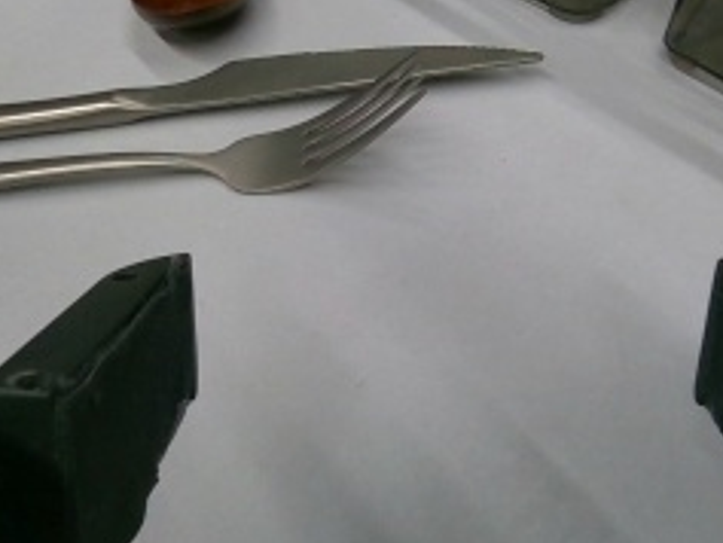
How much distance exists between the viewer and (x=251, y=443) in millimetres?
136

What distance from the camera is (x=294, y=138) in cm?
18.3

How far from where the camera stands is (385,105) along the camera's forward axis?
0.566 feet

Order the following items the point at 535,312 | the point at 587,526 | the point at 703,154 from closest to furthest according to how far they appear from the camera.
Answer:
1. the point at 587,526
2. the point at 535,312
3. the point at 703,154

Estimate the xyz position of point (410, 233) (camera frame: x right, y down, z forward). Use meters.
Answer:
(0.012, -0.010, 0.165)

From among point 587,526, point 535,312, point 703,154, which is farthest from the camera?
point 703,154

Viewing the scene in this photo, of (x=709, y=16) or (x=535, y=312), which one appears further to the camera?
(x=709, y=16)

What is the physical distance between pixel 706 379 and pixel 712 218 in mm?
83

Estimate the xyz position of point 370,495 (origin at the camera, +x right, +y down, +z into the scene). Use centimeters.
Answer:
(0.2, 4.3, 12.8)

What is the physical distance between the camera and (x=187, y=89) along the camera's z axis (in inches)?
7.85

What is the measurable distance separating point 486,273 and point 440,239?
15mm

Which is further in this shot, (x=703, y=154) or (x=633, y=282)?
(x=703, y=154)

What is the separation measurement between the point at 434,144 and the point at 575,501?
100 millimetres

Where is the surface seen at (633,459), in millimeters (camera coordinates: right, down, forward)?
(52, 36, 127)

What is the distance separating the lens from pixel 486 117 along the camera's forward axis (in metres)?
0.188

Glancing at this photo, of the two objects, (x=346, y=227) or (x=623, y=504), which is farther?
(x=346, y=227)

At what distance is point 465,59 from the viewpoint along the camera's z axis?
0.193 m

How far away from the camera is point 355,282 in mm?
158

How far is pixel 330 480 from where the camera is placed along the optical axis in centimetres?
13.0

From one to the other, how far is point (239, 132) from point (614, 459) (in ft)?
0.428

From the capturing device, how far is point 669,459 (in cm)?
12.7

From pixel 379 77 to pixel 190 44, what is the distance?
0.236 feet
